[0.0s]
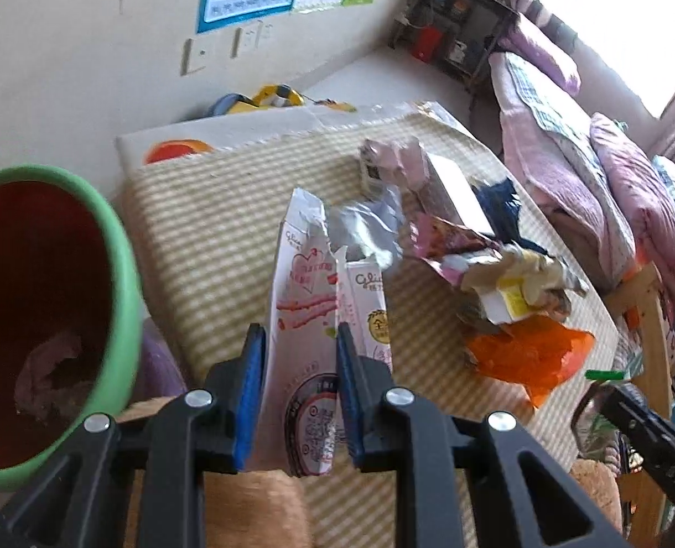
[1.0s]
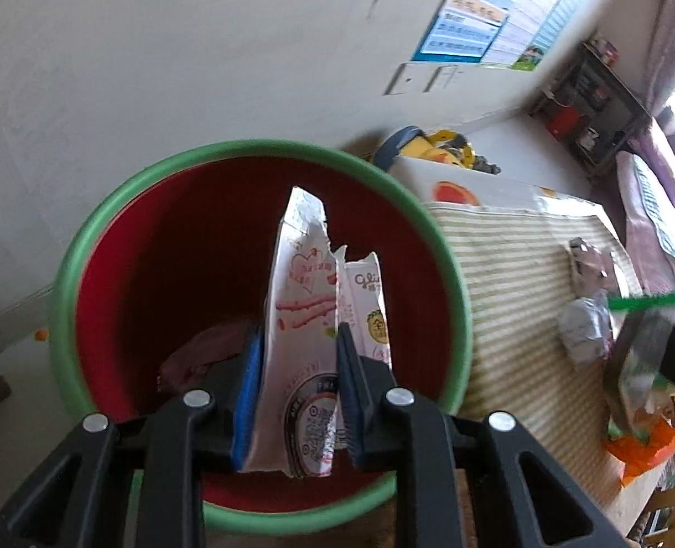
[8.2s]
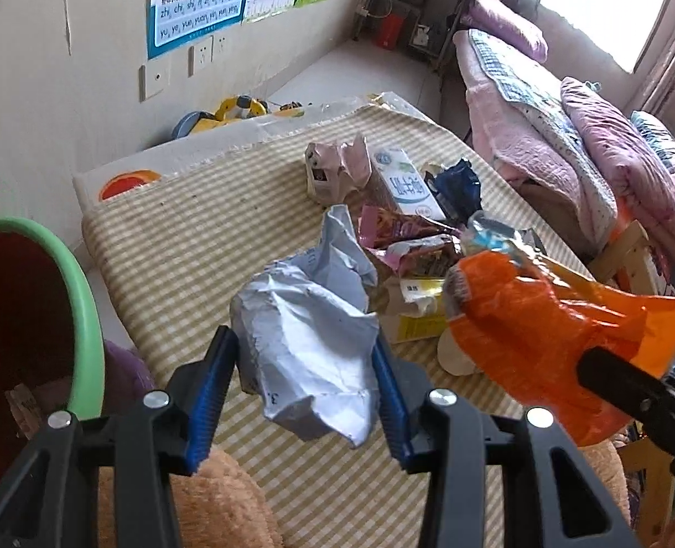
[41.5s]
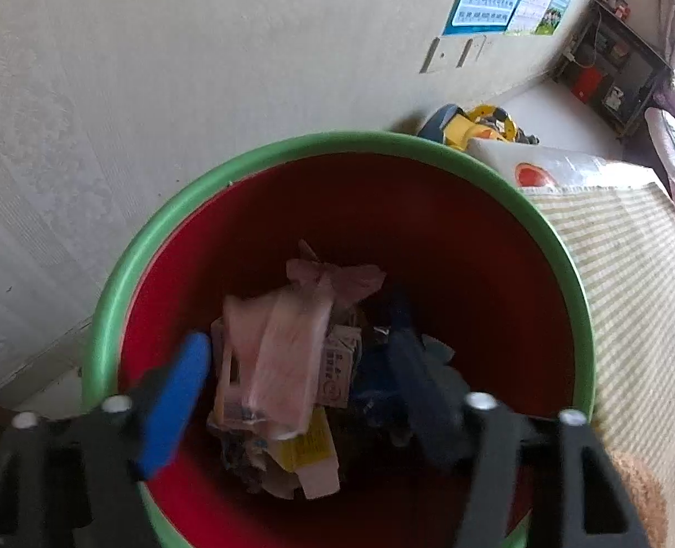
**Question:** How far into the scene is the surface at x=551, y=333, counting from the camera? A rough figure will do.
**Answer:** 173 mm

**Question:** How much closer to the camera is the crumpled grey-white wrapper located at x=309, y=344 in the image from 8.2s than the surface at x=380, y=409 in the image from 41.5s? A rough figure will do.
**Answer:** 111 mm

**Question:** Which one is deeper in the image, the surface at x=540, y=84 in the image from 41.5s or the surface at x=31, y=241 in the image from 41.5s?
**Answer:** the surface at x=540, y=84 in the image from 41.5s

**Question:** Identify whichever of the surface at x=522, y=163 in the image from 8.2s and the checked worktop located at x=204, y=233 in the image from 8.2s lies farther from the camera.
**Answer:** the surface at x=522, y=163 in the image from 8.2s

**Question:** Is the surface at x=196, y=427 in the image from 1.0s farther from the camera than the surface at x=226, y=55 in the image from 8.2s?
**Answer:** nope

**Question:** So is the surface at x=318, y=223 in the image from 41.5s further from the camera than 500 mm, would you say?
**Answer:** nope

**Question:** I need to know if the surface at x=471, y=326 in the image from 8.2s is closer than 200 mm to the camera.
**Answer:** yep

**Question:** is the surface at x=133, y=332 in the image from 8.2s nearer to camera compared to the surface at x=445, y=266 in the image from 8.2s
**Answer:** yep

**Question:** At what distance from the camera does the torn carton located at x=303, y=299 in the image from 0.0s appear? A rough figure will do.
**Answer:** 120 mm

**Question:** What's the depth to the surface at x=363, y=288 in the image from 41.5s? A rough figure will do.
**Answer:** 266 mm

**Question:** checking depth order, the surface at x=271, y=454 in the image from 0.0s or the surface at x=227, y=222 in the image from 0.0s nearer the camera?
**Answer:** the surface at x=271, y=454 in the image from 0.0s

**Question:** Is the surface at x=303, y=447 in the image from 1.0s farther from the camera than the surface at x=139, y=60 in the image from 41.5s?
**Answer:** nope

